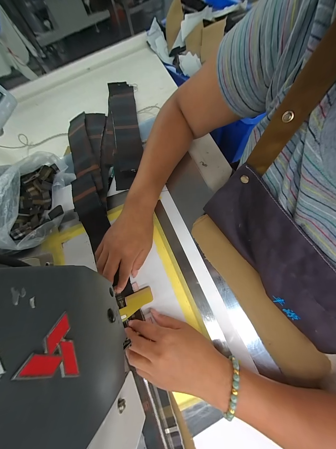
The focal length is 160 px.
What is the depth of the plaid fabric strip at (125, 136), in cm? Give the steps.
Edges: (118, 82), (128, 189)
Actual size ≈ 26.5 cm
Size in the image = √((128 − 118)² + (189 − 82)²) = 107 px
Distance from the camera = focal length × actual size ÷ size in the image = 160 × 26.5 ÷ 107 = 39.6 cm
